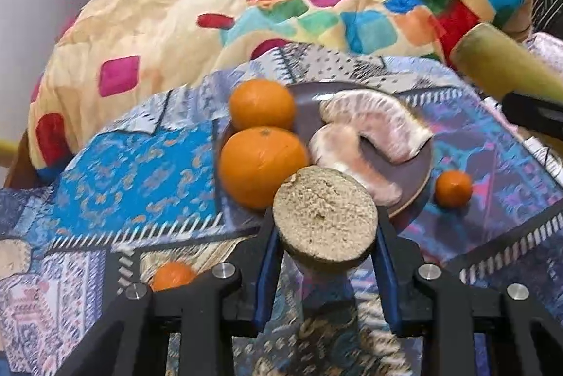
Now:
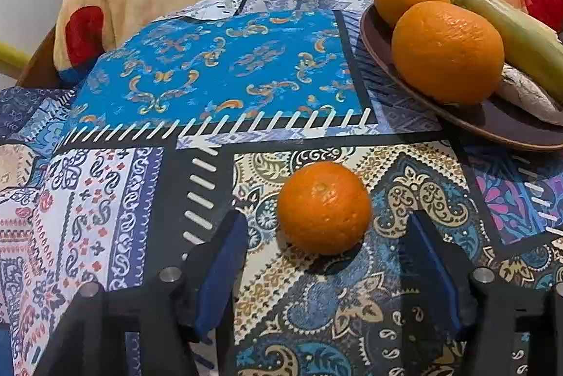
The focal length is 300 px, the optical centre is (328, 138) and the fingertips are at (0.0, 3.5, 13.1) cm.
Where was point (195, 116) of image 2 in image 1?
[120, 228]
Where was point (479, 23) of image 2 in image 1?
[268, 149]
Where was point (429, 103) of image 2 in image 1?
[249, 209]
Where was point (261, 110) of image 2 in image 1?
[155, 222]
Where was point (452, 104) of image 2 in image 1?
[261, 208]
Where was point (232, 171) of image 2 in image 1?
[140, 264]
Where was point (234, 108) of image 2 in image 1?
[141, 222]
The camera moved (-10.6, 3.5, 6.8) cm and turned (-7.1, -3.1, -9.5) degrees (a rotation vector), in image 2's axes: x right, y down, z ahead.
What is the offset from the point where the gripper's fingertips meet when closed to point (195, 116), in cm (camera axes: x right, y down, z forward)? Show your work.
Match in image 1: (120, 228)
Lens distortion: too large to triangulate
Depth by eye: about 15.9 cm
Right of the camera: about -7.6 cm
Down from the camera: about -1.3 cm
Offset = (right, down, depth) - fingertips = (-7.6, -1.3, 15.9) - (0.0, 3.5, 13.1) = (-7.6, -4.8, 2.8) cm
If I closed now, would that point be between the fingertips? no
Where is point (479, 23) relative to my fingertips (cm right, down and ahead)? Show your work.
Match in image 1: (268, 149)
Lens distortion: too large to triangulate
Depth by eye: about 13.6 cm
Right of the camera: about 8.1 cm
Down from the camera: about -6.1 cm
Offset = (right, down, depth) - fingertips = (8.1, -6.1, 13.6) - (0.0, 3.5, 13.1) = (8.1, -9.6, 0.5) cm
If I closed now, would that point be between the fingertips? no
